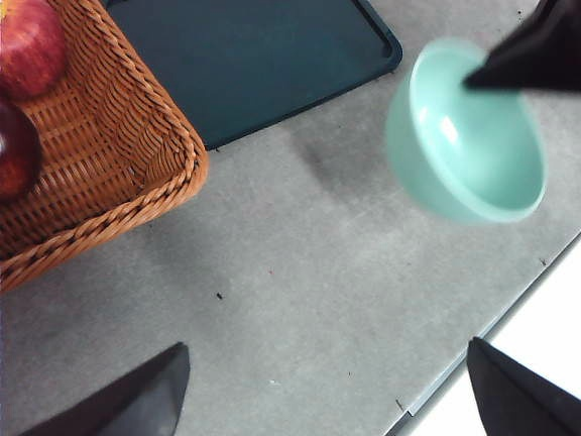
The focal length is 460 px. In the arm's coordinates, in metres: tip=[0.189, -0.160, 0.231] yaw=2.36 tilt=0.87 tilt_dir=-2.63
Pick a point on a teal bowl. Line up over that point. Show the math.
Teal bowl: at (465, 146)
Spot straight below the gripper: (232, 426)
Offset right in the image ≈ 0.165 m
Offset up in the image ≈ 0.216 m
Image right, in the arm's axes = (cos(yaw), sin(yaw)) = (cos(2.36), sin(2.36)) = (-0.710, 0.704)
Image up, in the arm's axes = (-sin(yaw), cos(yaw)) = (-0.704, -0.710)
Move = offset right × image right + offset up × image up = 0.165 × (-0.710, 0.704) + 0.216 × (-0.704, -0.710) = (-0.269, -0.037) m
Target = tip + move = (0.189, -0.160) + (-0.269, -0.037) = (-0.080, -0.197) m
Distance to move = √((-0.269)² + (-0.037)²) = 0.272 m
Lined up before moving (within 0.02 m)? 0.272 ≥ 0.02, so no
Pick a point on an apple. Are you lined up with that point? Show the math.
Apple: at (21, 151)
Spot straight below the gripper: (232, 426)
Offset right in the image ≈ -0.142 m
Offset up in the image ≈ 0.137 m
Image right, in the arm's axes = (cos(yaw), sin(yaw)) = (cos(2.36), sin(2.36)) = (-0.710, 0.704)
Image up, in the arm's axes = (-sin(yaw), cos(yaw)) = (-0.704, -0.710)
Move = offset right × image right + offset up × image up = -0.142 × (-0.710, 0.704) + 0.137 × (-0.704, -0.710) = (0.004, -0.197) m
Target = tip + move = (0.189, -0.160) + (0.004, -0.197) = (0.193, -0.357) m
Distance to move = √(0.004² + (-0.197)²) = 0.197 m
Lined up (within 0.02 m)? 0.197 ≥ 0.02, so no
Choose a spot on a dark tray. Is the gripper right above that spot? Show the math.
Dark tray: at (243, 65)
Spot straight below the gripper: (232, 426)
Offset right in the image ≈ -0.020 m (measured parallel to the ground, though from here the point appears right of the landing spot)
Offset up in the image ≈ 0.298 m
Image right, in the arm's axes = (cos(yaw), sin(yaw)) = (cos(2.36), sin(2.36)) = (-0.710, 0.704)
Image up, in the arm's axes = (-sin(yaw), cos(yaw)) = (-0.704, -0.710)
Move = offset right × image right + offset up × image up = -0.020 × (-0.710, 0.704) + 0.298 × (-0.704, -0.710) = (-0.196, -0.226) m
Target = tip + move = (0.189, -0.160) + (-0.196, -0.226) = (-0.007, -0.386) m
Distance to move = √((-0.196)² + (-0.226)²) = 0.299 m
Lined up (within 0.02 m)? 0.299 ≥ 0.02, so no
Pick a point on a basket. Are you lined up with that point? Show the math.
Basket: at (126, 158)
Spot straight below the gripper: (232, 426)
Offset right in the image ≈ -0.095 m
Offset up in the image ≈ 0.175 m
Image right, in the arm's axes = (cos(yaw), sin(yaw)) = (cos(2.36), sin(2.36)) = (-0.710, 0.704)
Image up, in the arm's axes = (-sin(yaw), cos(yaw)) = (-0.704, -0.710)
Move = offset right × image right + offset up × image up = -0.095 × (-0.710, 0.704) + 0.175 × (-0.704, -0.710) = (-0.056, -0.191) m
Target = tip + move = (0.189, -0.160) + (-0.056, -0.191) = (0.133, -0.351) m
Distance to move = √((-0.056)² + (-0.191)²) = 0.199 m
Lined up (within 0.02 m)? 0.199 ≥ 0.02, so no
